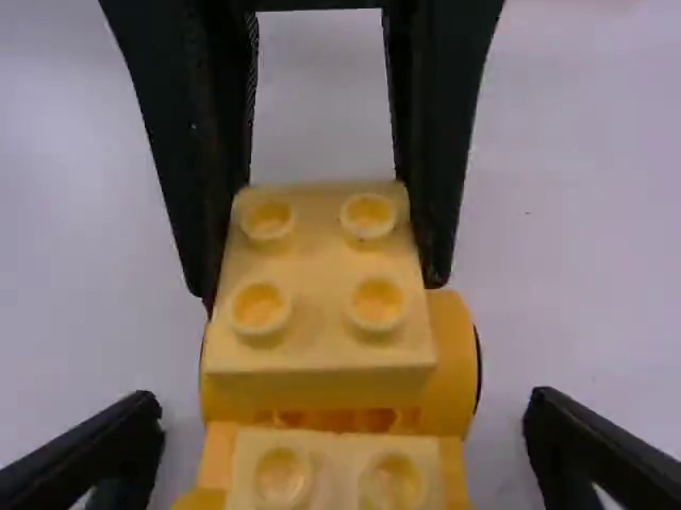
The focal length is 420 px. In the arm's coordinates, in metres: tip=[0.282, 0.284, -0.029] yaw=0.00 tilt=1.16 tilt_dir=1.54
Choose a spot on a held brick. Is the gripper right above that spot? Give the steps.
Held brick: pixel (319, 329)
Going straight down, the gripper lands at: (344, 412)
Gap right in the image ≈ -0.007 m
Gap up in the image ≈ -0.005 m, ignoring height (the point only appears above the landing spot because of the viewpoint)
Image right, in the arm's axes = (cos(yaw), sin(yaw)) = (cos(0.00), sin(0.00)) = (1.000, 0.000)
Image up, in the arm's axes = (-sin(yaw), cos(yaw)) = (0.000, 1.000)
Move = gap right × image right + gap up × image up = -0.007 × (1.000, 0.000) + (-0.005) × (0.000, 1.000) = (-0.007, -0.005) m
Target = tip + move = (0.282, 0.284) + (-0.007, -0.005) = (0.275, 0.279) m
Distance to move = √((-0.007)² + (-0.005)²) = 0.009 m
Lined up (within 0.02 m)? 0.009 < 0.02, so yes
